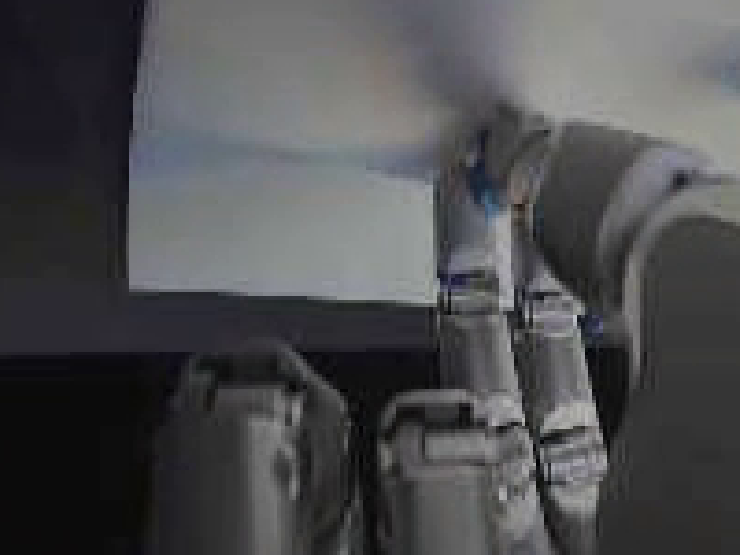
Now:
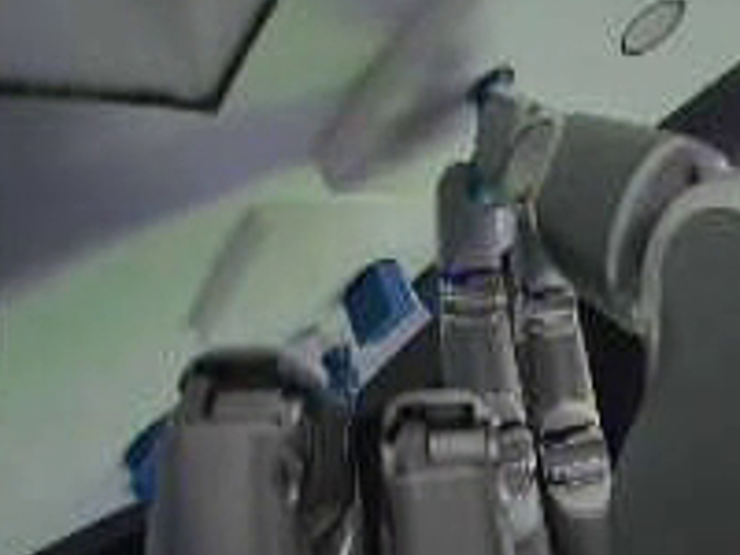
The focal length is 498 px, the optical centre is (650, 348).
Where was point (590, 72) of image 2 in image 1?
out of view
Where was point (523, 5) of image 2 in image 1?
out of view
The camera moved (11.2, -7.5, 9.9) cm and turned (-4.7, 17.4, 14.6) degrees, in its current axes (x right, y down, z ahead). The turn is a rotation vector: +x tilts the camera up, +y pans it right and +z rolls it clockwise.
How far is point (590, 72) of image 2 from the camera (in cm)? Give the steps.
Same point in image 1: out of view, so can't triangulate
Depth ~ 14.1 cm
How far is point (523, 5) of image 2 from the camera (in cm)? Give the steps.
Same point in image 1: out of view, so can't triangulate
Depth ~ 9.5 cm
